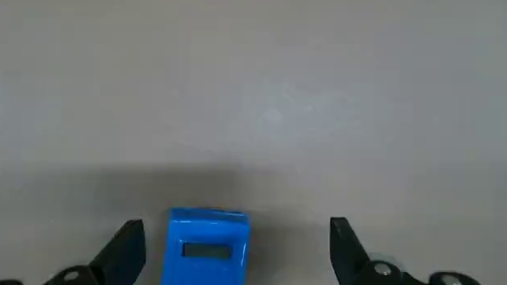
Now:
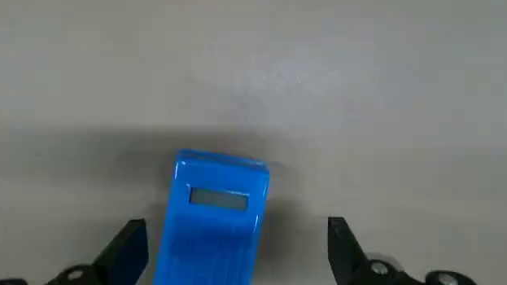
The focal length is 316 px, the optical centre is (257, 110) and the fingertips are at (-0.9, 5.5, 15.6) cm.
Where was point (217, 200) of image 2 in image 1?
[206, 250]
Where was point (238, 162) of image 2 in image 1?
[223, 216]
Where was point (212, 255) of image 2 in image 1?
out of view
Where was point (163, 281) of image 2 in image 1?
out of view
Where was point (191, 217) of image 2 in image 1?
[183, 267]
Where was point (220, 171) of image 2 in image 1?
[207, 226]
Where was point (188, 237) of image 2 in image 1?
[181, 281]
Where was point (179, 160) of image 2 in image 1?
[172, 219]
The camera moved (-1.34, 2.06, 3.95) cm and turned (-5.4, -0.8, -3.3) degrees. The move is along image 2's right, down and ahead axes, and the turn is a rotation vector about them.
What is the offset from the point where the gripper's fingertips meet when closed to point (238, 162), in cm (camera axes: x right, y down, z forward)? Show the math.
Match in image 1: (223, 216)
Lens distortion: small
Without the rotation = (223, 216) rotated by (5.4, 0.8, 3.3) degrees = (223, 182)
Shift in y = 182 − 162 = 20 px
Pixels from centre = 182 − 110 = 72 px
Depth = (focal length × move down − pixels from centre × move ahead) / shift = (316 × 2.06 − 72 × 3.95) / 20 = (650.96 − 284.4) / 20 = 366.56 / 20 = 18.3 cm
Right of the camera = (x − centre x) × depth / focal length = (238 − 257) × 18.3 / 316 = -1.1 cm
Down from the camera = (y − centre y) × depth / focal length = (162 − 110) × 18.3 / 316 = 3.0 cm
Offset = (right, down, depth) − fingertips = (-1.1, 3.0, 18.3) − (-0.9, 5.5, 15.6) = (-0.2, -2.5, 2.7) cm
Is that point where the fingertips would close? no
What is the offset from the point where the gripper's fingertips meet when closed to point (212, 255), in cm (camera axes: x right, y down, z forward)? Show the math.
Match in image 1: out of view, so can't triangulate
Depth ≈ 16.7 cm
Right of the camera = (x − centre x) × depth / focal length = (212 − 257) × 16.7 / 316 = -2.4 cm
Down from the camera = (y − centre y) × depth / focal length = (255 − 110) × 16.7 / 316 = 7.7 cm
Offset = (right, down, depth) − fingertips = (-2.4, 7.7, 16.7) − (-0.9, 5.5, 15.6) = (-1.5, 2.2, 1.1) cm
Is that point where the fingertips would close? no
